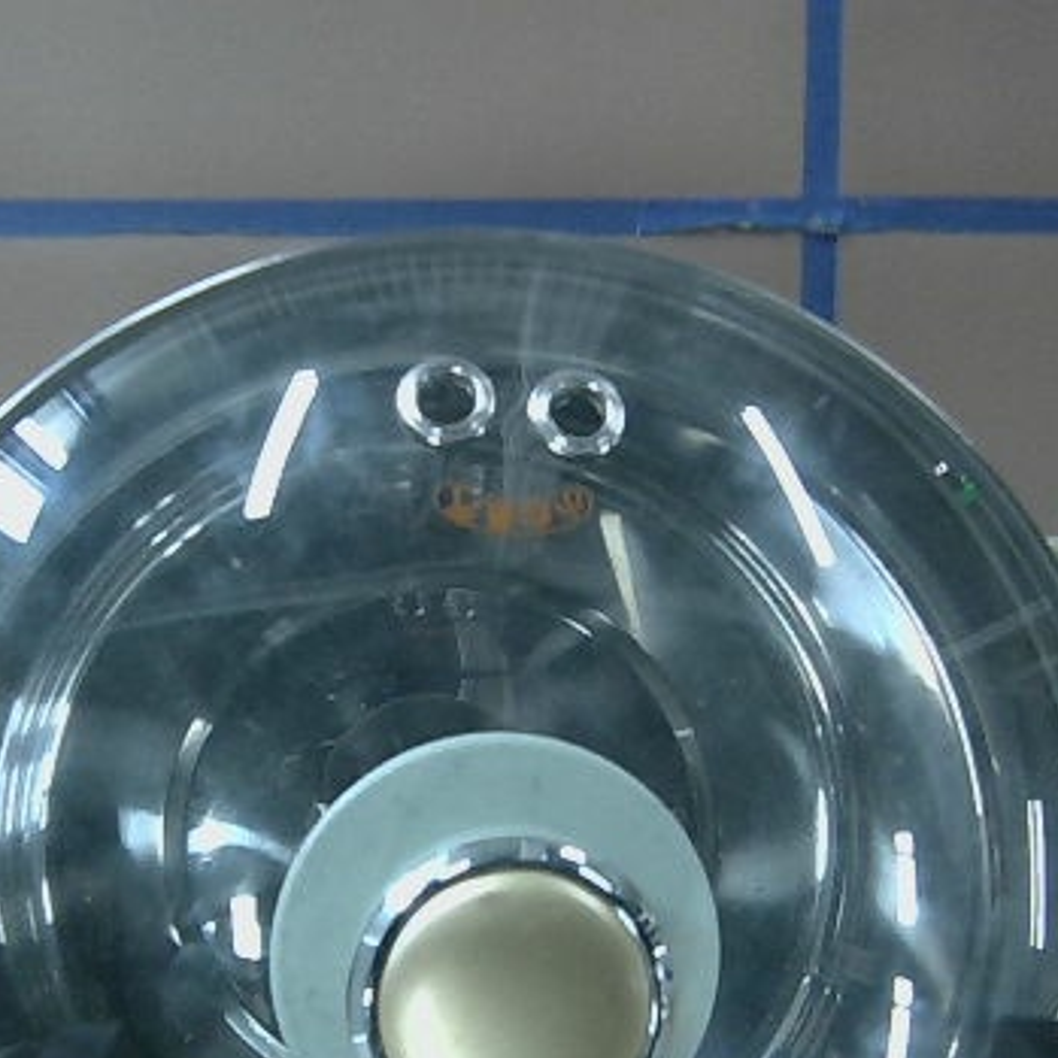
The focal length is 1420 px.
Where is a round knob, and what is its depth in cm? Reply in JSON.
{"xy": [513, 983], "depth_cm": 18.8}
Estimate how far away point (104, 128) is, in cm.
36.5
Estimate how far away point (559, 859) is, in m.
0.190
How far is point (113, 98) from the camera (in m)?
0.365
